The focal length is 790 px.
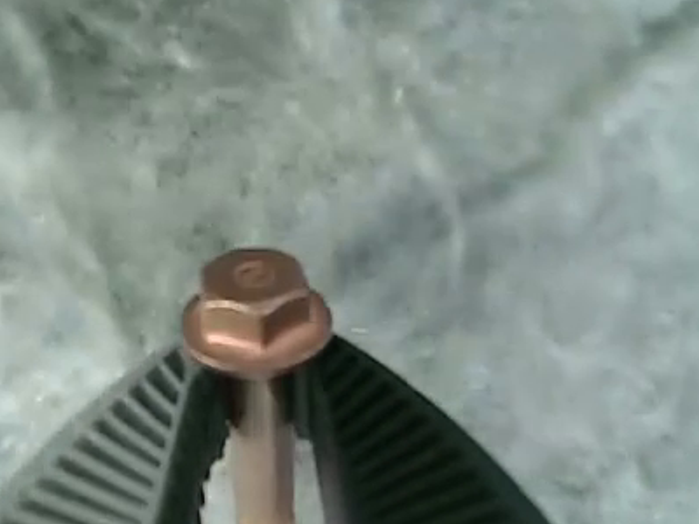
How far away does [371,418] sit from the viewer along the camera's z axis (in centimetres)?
10.5

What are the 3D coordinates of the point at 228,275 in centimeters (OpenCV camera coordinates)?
(-1.7, 0.2, 11.0)

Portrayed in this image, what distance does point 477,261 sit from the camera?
0.131 metres

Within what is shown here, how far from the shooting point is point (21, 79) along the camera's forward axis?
0.119 meters

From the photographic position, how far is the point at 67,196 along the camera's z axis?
0.416ft

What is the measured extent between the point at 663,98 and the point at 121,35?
81 millimetres

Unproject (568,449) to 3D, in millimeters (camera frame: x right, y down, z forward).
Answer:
(39, 34, 145)

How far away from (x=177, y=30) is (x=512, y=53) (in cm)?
5.0

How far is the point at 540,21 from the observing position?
0.115m

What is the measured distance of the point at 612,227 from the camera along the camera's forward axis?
0.128 meters

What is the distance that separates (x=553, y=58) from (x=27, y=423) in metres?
0.110

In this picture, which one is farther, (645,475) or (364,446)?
(645,475)

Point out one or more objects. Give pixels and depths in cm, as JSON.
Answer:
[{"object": "copper bolt", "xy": [259, 311], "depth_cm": 10.5}]

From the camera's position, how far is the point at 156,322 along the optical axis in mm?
136

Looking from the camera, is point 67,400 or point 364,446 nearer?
point 364,446

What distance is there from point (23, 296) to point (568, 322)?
0.303ft

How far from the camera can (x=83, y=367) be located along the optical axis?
14.0cm
